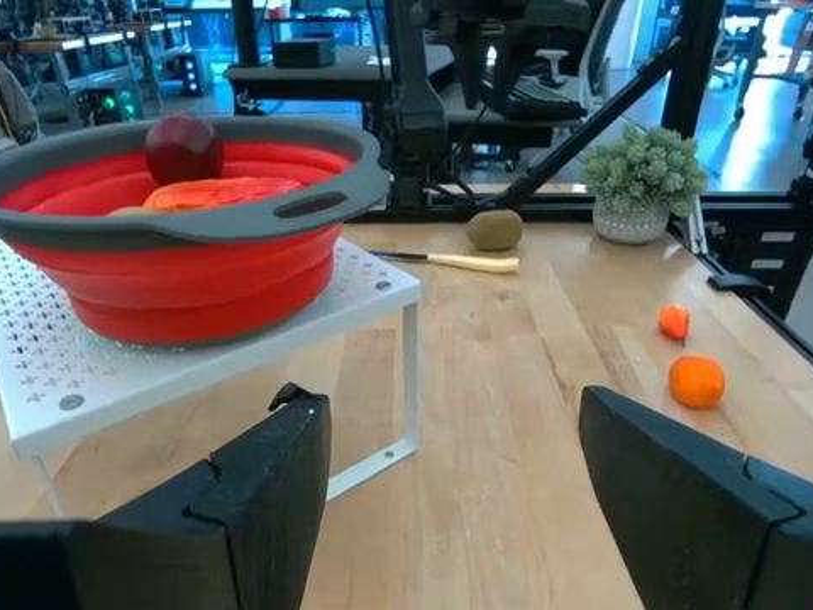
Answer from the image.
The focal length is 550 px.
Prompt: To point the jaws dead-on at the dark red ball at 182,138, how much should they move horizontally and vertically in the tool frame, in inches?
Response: Left: 5.6 in, up: 1.6 in

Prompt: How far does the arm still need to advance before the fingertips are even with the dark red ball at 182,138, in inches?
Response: 9.6 in

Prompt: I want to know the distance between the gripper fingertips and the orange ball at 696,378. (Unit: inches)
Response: 15.3 in

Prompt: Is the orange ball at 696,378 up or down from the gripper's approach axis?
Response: Down

